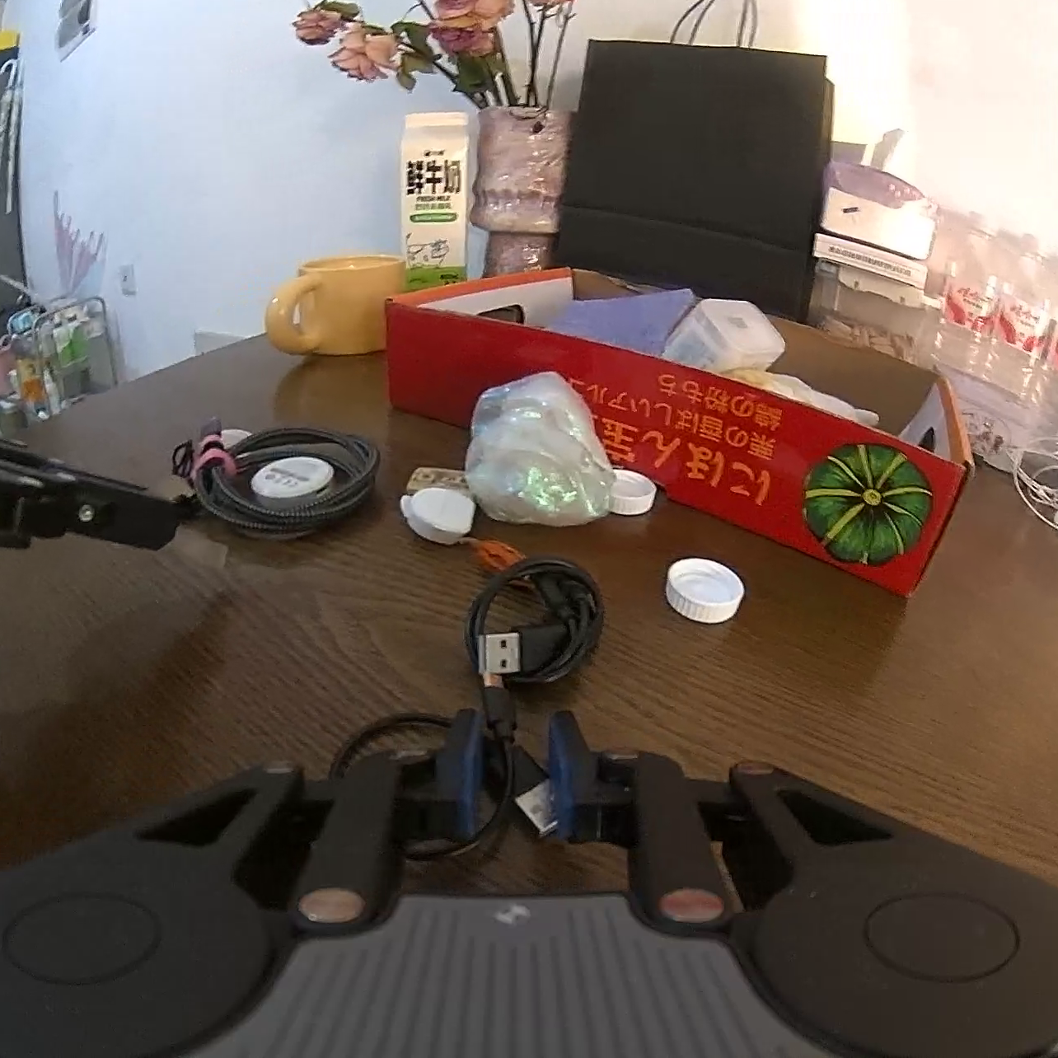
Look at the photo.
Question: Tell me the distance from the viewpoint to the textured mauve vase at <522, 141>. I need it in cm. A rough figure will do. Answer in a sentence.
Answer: The textured mauve vase at <522, 141> lies at roughly 52 centimeters from the camera.

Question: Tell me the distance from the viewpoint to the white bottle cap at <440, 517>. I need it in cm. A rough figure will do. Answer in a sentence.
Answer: The white bottle cap at <440, 517> lies at roughly 25 centimeters from the camera.

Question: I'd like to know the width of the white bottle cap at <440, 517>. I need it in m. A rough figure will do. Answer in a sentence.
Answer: Measured across, the white bottle cap at <440, 517> comes to 0.03 meters.

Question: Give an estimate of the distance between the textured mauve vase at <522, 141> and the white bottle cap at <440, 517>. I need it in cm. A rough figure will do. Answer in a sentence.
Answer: The direct distance between the textured mauve vase at <522, 141> and the white bottle cap at <440, 517> works out to 51 centimeters.

